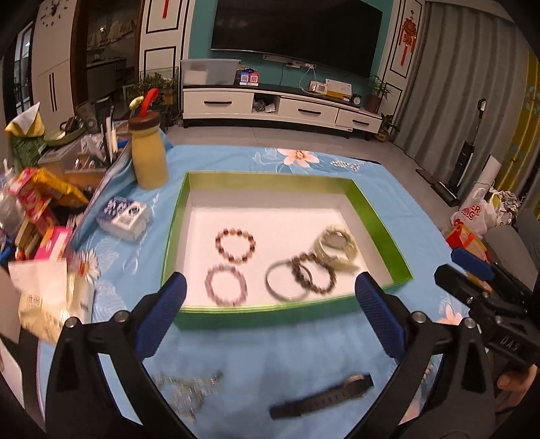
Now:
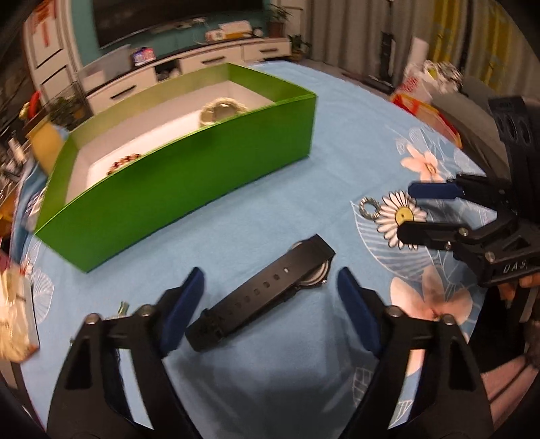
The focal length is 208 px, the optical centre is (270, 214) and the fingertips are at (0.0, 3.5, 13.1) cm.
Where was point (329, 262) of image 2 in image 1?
[367, 389]
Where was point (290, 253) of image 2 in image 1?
[351, 384]
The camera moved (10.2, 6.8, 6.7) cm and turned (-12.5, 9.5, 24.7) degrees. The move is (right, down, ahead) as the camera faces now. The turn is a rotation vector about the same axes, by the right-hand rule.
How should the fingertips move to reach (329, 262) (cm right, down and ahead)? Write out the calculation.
Same point in image 1: (367, 389)
Lens distortion: too large to triangulate
Estimated depth ≈ 13.3 cm
Right of the camera ≈ 4.0 cm
Down from the camera ≈ 3.3 cm
Offset = (right, down, depth) - fingertips = (4.0, 3.3, 13.3) - (0.0, 3.5, 13.1) = (4.0, -0.2, 0.2) cm
Between the fingers? maybe
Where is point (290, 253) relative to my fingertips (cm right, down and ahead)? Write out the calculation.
Same point in image 1: (351, 384)
Lens distortion: too large to triangulate
Estimated depth ≈ 12.4 cm
Right of the camera = (x - centre x) × depth / focal length = (290 - 270) × 12.4 / 208 = 1.2 cm
Down from the camera = (y - centre y) × depth / focal length = (253 - 214) × 12.4 / 208 = 2.3 cm
Offset = (right, down, depth) - fingertips = (1.2, 2.3, 12.4) - (0.0, 3.5, 13.1) = (1.2, -1.2, -0.7) cm
Between the fingers? maybe
